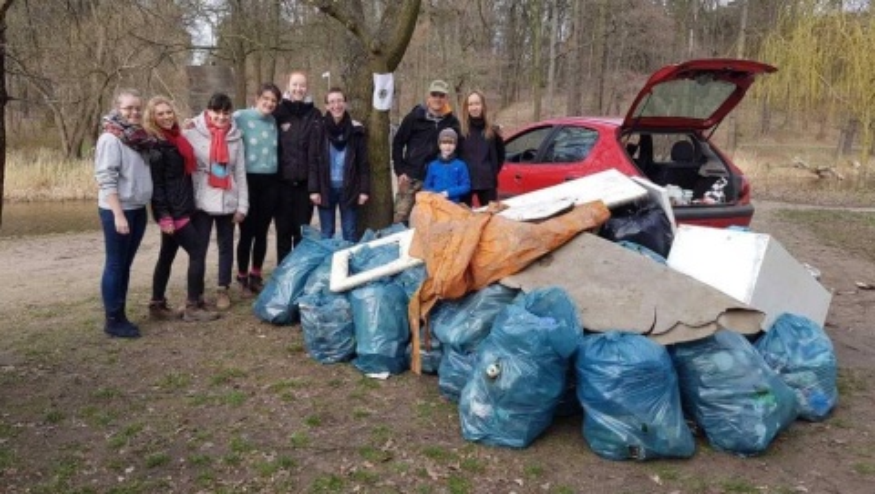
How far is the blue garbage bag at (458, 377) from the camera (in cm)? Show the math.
Edges: (458, 350), (449, 399)
Physical span ≈ 26.9 cm
Span in the image = sqrt((458 - 449)^2 + (399 - 350)^2) = 50 px
Focal length ≈ 750 px
Depth = focal length * physical span / span in the image = 750 * 26.9 / 50 = 403.5 cm
